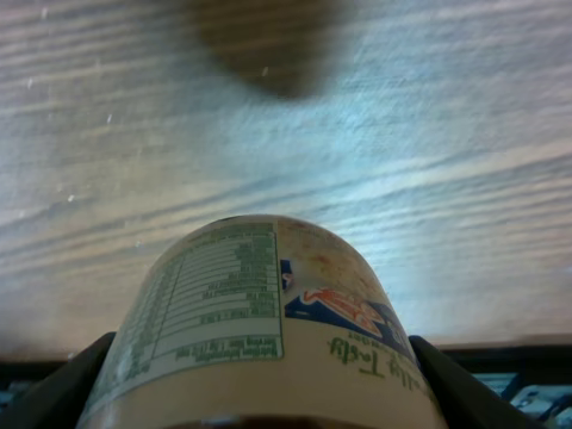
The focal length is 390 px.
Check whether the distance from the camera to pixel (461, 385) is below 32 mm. Nope.
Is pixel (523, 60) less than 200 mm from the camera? Yep.
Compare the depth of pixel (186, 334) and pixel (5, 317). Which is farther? Pixel (5, 317).
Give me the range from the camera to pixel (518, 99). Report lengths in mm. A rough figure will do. About 128 mm.
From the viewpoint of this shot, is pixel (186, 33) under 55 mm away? Nope.
